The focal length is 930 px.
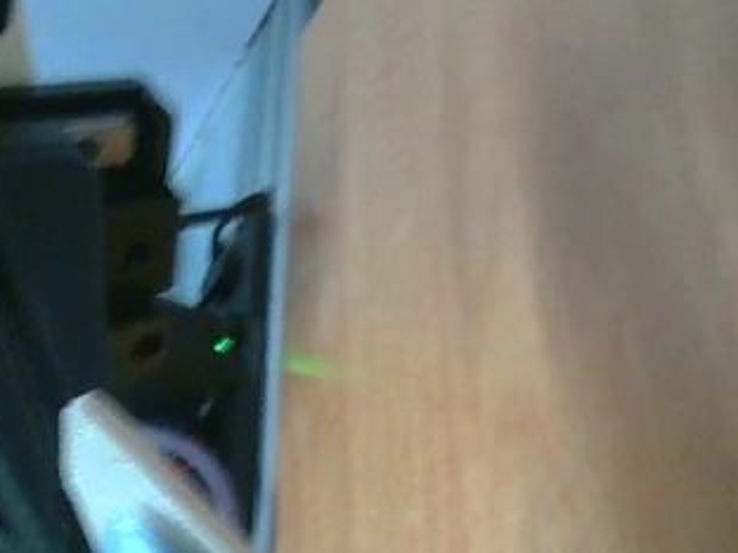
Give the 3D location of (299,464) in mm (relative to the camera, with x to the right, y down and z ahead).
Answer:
(-27, 74, 359)

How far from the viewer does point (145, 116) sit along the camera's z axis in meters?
0.198

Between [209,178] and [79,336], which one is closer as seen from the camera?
[79,336]

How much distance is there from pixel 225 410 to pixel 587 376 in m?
0.228

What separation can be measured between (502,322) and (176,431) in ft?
0.662

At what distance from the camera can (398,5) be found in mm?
447

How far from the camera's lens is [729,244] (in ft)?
0.658

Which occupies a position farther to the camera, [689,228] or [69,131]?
[689,228]

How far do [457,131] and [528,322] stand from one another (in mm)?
106

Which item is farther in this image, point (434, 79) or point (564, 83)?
point (434, 79)

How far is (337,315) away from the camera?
378 mm

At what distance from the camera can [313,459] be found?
0.349m

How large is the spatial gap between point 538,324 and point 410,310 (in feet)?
0.250

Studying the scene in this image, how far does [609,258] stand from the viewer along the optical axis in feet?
0.771

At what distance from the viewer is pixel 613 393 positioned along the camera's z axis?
215mm

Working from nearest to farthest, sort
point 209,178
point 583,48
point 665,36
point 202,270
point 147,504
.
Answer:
1. point 147,504
2. point 665,36
3. point 583,48
4. point 202,270
5. point 209,178

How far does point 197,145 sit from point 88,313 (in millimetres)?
594

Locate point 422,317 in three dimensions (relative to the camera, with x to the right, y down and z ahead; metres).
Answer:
(0.018, 0.014, 0.312)

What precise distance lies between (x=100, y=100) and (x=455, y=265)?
143 millimetres

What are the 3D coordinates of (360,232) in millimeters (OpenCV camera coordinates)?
(-3, -17, 386)

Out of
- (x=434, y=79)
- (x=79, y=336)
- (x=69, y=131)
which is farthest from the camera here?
(x=434, y=79)

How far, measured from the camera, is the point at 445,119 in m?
0.354

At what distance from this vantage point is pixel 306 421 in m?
0.367
